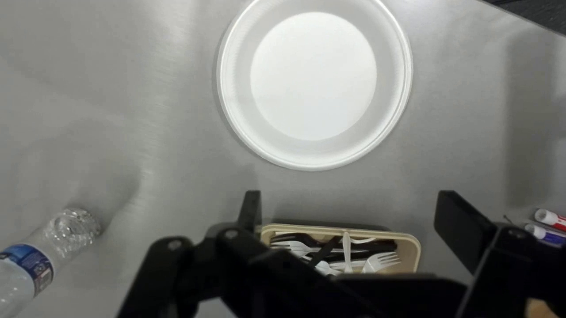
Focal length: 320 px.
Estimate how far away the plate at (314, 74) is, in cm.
37.6
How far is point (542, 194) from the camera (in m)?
0.446
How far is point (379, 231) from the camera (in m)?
0.423
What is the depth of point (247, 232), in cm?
11.9
